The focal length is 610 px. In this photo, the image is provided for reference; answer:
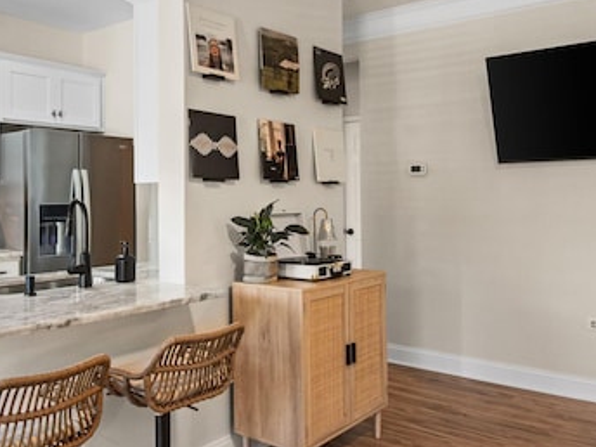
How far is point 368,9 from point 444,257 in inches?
78.0

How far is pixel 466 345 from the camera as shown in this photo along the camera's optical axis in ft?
15.4

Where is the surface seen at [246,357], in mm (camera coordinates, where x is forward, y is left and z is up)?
(2999, 257, -655)

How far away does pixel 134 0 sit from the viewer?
3218 millimetres

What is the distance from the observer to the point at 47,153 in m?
4.28

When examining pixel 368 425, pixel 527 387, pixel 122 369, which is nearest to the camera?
pixel 122 369

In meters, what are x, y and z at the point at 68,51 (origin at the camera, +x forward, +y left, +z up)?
(5.10, 2.02, 1.52)

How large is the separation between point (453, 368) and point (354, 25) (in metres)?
2.77

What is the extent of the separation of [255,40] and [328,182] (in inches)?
40.9

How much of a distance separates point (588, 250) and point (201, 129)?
9.03 ft

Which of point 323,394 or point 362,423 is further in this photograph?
point 362,423

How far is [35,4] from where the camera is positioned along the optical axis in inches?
172

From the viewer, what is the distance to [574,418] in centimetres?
393

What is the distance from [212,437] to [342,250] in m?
1.49

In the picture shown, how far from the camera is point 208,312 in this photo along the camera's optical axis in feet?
9.80

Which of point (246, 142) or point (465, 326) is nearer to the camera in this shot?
point (246, 142)

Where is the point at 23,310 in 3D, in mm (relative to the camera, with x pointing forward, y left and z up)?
(2062, 972, -312)

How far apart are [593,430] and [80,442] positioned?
3.05 meters

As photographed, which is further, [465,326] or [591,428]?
[465,326]

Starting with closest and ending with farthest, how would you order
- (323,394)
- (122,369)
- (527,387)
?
1. (122,369)
2. (323,394)
3. (527,387)

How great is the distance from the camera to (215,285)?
3.03 meters

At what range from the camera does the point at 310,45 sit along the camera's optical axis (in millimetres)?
3691

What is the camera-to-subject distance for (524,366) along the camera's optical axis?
14.7 ft
